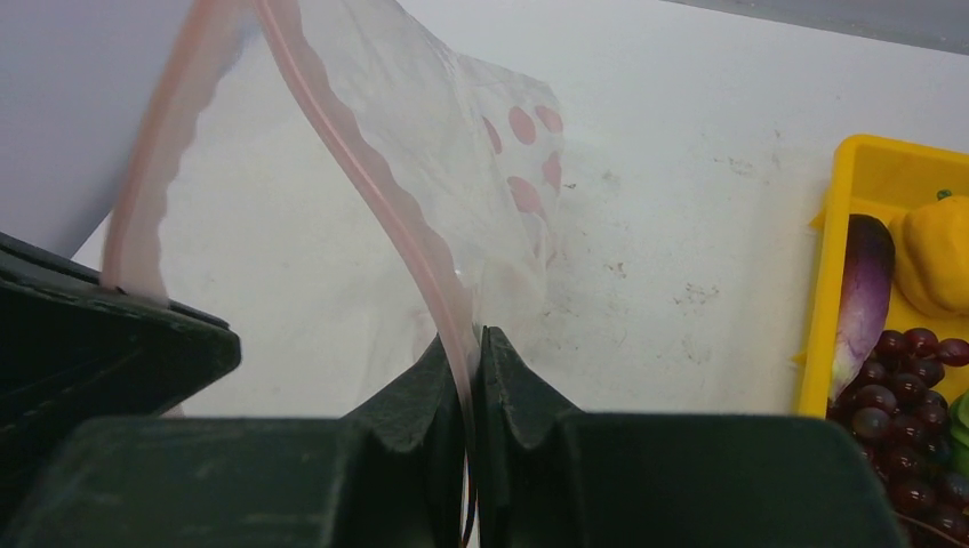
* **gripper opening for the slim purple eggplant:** 3.2 cm
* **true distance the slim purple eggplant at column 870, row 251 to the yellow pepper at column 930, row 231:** 4.1 cm
